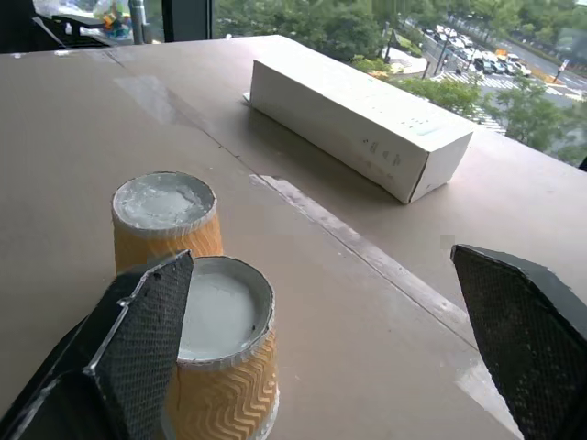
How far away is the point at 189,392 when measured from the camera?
141 millimetres

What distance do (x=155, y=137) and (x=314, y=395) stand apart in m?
0.349

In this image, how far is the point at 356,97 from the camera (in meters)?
0.408

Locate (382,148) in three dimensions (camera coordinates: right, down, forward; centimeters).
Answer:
(9.4, -7.3, 36.3)

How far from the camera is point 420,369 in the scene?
0.760 ft

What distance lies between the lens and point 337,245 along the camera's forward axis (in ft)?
1.047

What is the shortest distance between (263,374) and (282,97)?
36.7 cm

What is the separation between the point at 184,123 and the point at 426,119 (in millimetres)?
296

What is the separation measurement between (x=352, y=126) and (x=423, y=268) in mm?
165

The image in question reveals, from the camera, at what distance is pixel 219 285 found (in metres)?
0.162

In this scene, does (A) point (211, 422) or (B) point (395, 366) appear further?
(B) point (395, 366)

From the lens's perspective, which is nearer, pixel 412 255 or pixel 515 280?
pixel 515 280

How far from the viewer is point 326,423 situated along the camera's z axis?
0.656 ft

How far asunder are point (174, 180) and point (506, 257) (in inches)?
7.04

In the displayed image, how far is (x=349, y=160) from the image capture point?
0.403 m

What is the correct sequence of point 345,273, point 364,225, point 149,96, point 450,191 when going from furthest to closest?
point 149,96, point 450,191, point 364,225, point 345,273

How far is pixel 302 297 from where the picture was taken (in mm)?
269

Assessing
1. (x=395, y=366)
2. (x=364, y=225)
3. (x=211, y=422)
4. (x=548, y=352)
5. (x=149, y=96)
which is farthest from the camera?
(x=149, y=96)

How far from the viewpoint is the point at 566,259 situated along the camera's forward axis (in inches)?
13.16

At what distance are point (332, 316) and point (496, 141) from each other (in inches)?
17.20

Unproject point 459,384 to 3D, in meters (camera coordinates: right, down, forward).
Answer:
(0.107, 0.103, 0.226)

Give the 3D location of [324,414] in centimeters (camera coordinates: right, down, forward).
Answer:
(2.0, 11.0, 20.3)
